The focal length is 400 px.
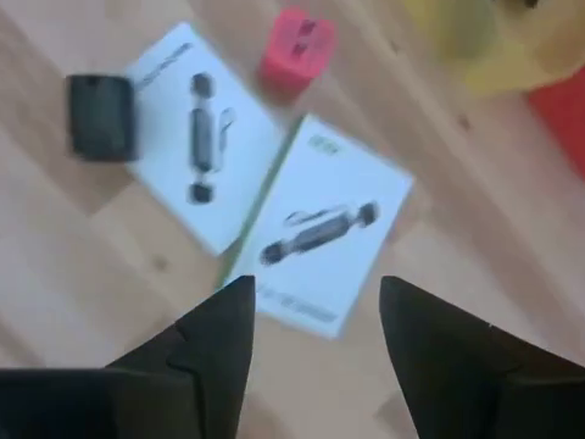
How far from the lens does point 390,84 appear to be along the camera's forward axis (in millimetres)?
277

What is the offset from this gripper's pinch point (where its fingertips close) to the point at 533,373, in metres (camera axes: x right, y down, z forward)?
(0.028, 0.003, -0.051)

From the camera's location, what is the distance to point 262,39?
258mm

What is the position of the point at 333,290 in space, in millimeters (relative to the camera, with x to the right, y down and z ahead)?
(25, 44, 247)

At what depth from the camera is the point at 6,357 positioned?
22.7 centimetres

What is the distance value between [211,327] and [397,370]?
4.9 centimetres

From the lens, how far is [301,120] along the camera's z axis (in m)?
0.228

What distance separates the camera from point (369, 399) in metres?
0.275

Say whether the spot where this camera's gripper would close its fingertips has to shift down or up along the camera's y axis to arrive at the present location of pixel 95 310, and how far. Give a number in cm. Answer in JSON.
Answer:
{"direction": "down", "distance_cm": 3.6}

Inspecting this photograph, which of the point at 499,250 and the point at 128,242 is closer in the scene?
the point at 128,242

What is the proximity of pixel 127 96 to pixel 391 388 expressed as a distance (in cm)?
25.1

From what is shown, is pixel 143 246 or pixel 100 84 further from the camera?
pixel 143 246

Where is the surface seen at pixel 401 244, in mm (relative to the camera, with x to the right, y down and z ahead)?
(76, 17, 280)

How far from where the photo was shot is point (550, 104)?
0.927 feet

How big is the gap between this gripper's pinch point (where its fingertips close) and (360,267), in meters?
0.146

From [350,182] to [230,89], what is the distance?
9.1cm

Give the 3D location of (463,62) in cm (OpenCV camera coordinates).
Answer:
(11.5, -10.6, 27.0)

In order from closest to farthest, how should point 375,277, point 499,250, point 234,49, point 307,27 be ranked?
point 307,27, point 234,49, point 375,277, point 499,250

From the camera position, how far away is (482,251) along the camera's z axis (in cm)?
29.3

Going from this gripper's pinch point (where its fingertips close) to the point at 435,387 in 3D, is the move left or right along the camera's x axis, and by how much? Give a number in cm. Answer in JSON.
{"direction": "right", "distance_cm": 2.0}

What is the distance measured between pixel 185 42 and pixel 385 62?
0.443ft

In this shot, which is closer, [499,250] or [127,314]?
[127,314]

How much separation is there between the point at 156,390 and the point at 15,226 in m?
0.237

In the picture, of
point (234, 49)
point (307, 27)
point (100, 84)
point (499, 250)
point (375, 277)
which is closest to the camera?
point (100, 84)

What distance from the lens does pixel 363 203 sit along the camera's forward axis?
0.245 m

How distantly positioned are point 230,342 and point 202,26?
23.2 cm

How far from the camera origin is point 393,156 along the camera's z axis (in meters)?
0.278
